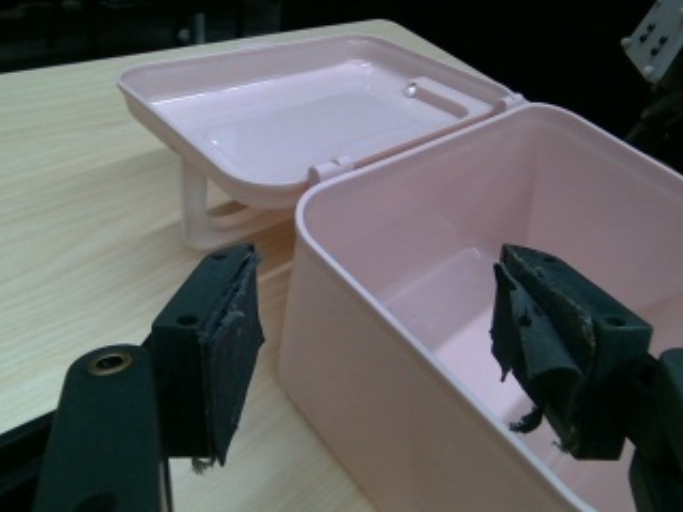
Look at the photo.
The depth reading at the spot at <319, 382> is 8.4 in.
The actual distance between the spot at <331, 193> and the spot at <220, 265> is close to 4.3 in.
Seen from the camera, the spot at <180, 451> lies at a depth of 3.0 in.
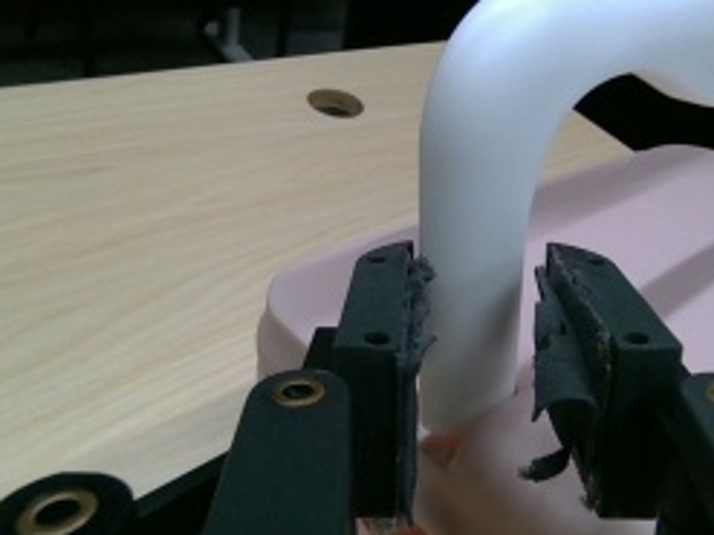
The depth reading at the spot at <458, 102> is 3.2 in.
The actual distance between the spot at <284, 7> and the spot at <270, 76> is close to 34.7 in.
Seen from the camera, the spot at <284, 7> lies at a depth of 53.5 in.
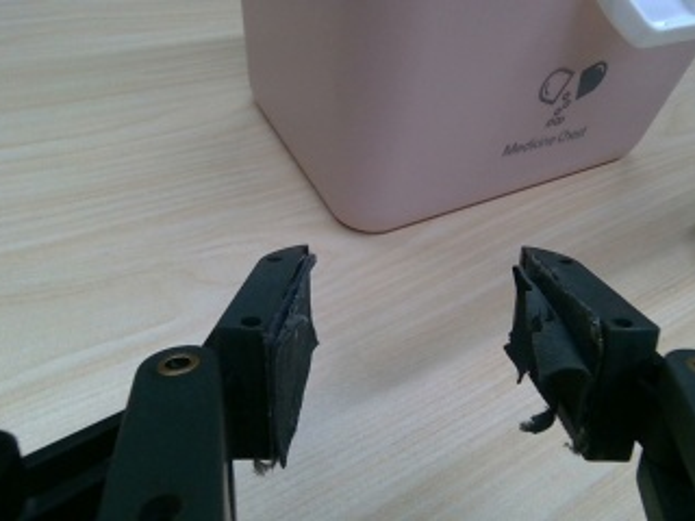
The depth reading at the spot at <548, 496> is 5.9 in.
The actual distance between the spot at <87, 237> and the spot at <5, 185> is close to 2.2 in.
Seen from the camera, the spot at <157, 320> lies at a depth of 7.3 in.
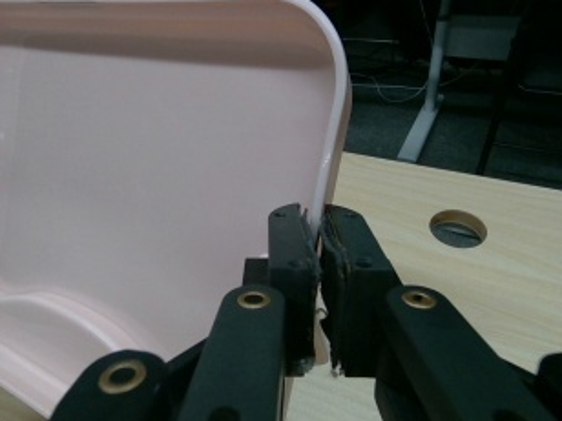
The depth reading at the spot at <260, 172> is 5.4 in.
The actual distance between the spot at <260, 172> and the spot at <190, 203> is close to 1.4 in.
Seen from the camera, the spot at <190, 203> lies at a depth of 6.1 in.
